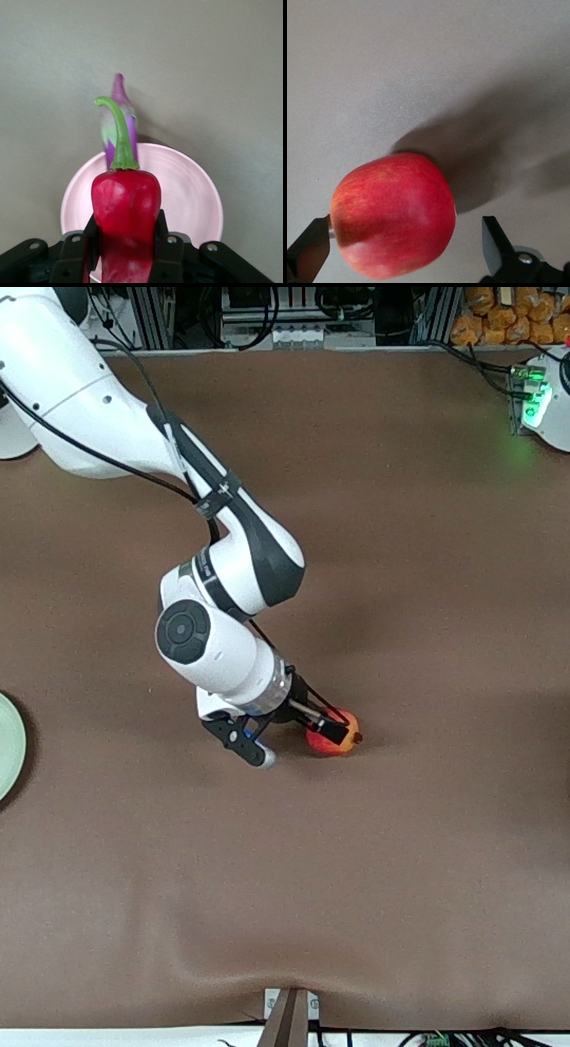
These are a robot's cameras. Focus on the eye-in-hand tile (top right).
You point straight at the apple at column 393, row 216 after moving 0.005 m left and 0.015 m up.
